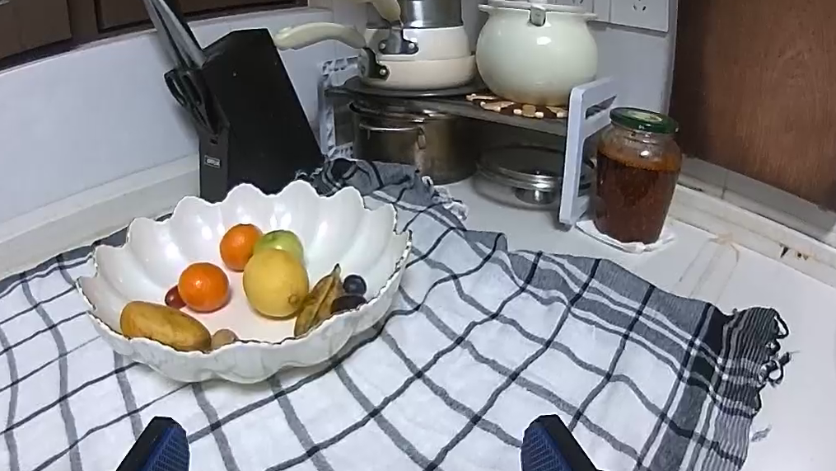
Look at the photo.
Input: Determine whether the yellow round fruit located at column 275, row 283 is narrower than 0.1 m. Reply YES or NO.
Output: YES.
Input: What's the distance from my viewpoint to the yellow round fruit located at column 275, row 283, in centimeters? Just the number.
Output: 40.3
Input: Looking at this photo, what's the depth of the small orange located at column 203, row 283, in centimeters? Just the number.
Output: 42.5
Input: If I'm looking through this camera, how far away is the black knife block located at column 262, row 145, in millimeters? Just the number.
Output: 631
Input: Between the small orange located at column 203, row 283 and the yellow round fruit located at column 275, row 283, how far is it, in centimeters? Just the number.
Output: 7.1
